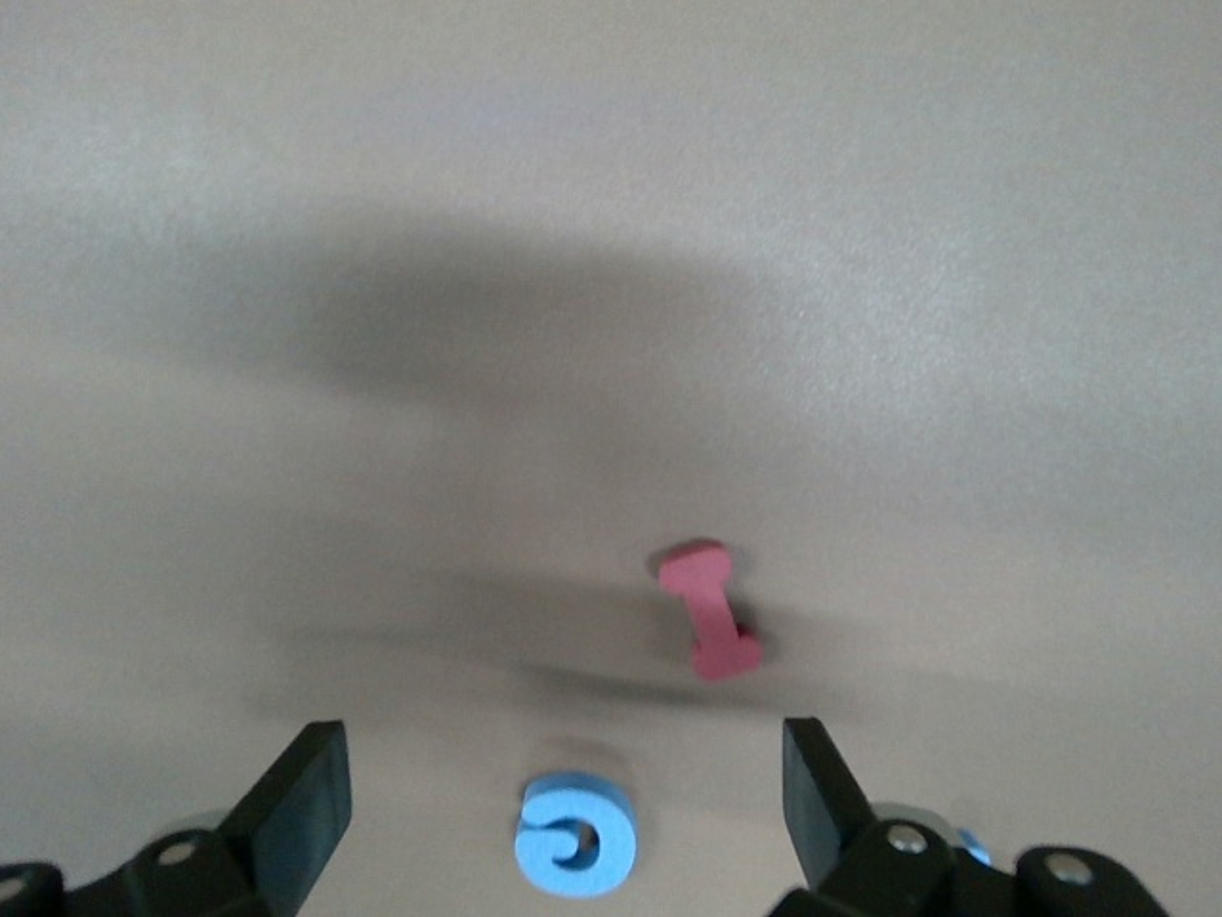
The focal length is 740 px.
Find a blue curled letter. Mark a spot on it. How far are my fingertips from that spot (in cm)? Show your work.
Where the fingertips would meet: pixel (567, 730), depth ~ 16.4 cm
Blue curled letter: pixel (562, 803), depth ~ 18.2 cm
Forward = object depth - fingertip depth = 18.2 - 16.4 = 1.8 cm
Right of the fingertips ~ -0.2 cm
Down from the fingertips ~ 2.5 cm
Straight-line distance = sqrt(forward**2 + right**2 + down**2) = sqrt(1.8**2 + (-0.2)**2 + 2.5**2) = 3.1 cm
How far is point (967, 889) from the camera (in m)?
0.099
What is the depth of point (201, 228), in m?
0.165
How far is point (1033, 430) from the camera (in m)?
0.163
